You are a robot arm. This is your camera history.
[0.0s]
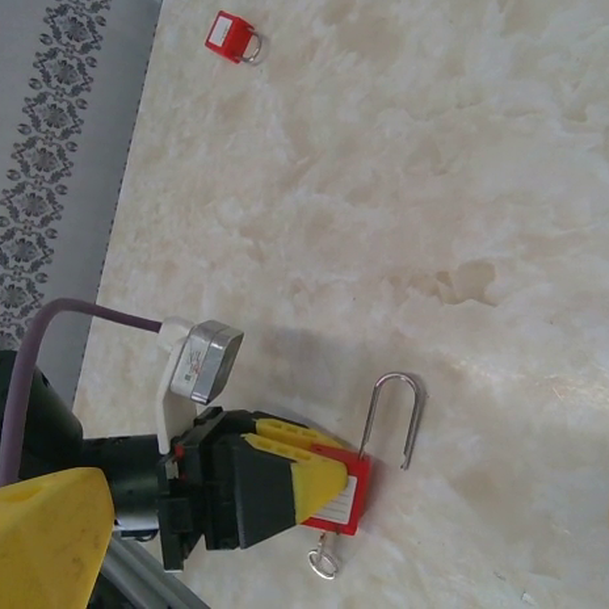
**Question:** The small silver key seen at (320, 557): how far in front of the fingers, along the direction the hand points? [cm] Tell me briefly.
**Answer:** Approx. 16.4 centimetres.

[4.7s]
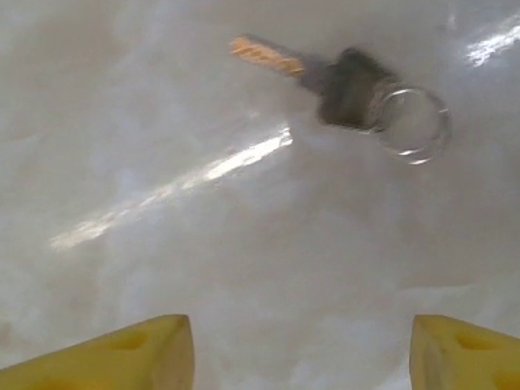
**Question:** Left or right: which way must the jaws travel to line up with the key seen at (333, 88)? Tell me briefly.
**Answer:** Right for the key seen at (333, 88).

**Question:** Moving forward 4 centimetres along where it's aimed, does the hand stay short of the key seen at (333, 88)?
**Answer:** yes

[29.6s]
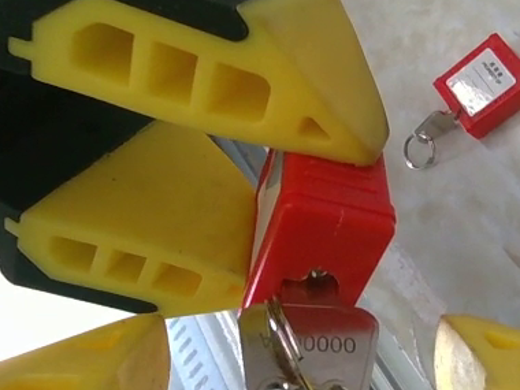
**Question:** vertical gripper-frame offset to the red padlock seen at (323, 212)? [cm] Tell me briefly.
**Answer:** Move 2.2 centimetres up.

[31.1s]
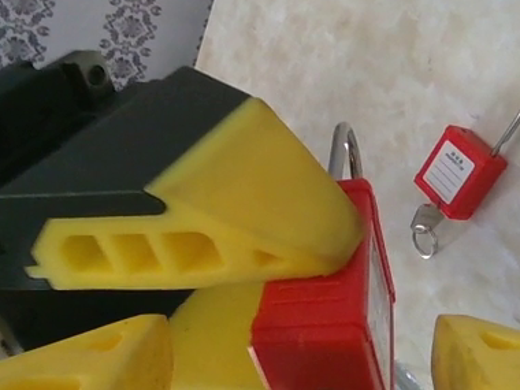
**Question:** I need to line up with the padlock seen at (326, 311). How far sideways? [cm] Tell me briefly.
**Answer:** Best guess: 0.4 centimetres right.

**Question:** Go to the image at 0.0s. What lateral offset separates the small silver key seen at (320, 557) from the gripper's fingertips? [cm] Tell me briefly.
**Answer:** Just about 2.5 centimetres left.

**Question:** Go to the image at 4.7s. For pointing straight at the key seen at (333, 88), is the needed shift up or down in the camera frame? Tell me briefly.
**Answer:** I'd say up.

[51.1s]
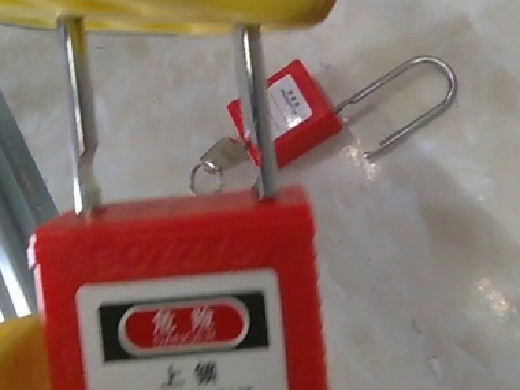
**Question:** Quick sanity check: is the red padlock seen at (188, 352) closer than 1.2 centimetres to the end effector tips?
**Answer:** no

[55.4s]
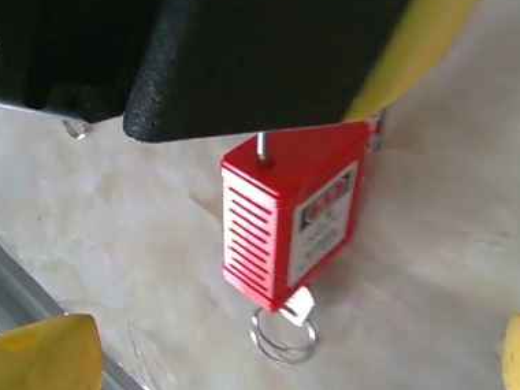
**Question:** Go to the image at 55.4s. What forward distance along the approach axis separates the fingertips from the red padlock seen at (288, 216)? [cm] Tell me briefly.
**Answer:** 3.7 centimetres forward.

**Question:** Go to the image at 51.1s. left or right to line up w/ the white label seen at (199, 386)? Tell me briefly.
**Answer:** My answer: left.

